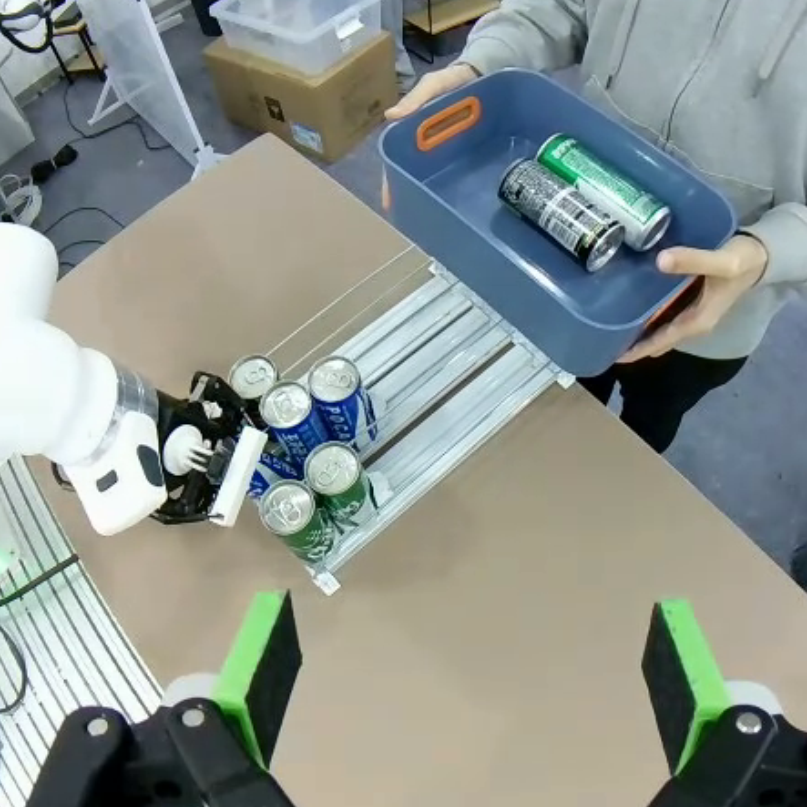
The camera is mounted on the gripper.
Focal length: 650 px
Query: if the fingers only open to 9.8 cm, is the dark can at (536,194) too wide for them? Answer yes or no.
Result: no
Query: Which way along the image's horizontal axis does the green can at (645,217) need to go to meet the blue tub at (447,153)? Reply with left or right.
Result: left
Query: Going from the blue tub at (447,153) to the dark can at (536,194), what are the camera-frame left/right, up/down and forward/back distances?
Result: right by 8.2 cm, down by 6.6 cm, back by 5.9 cm
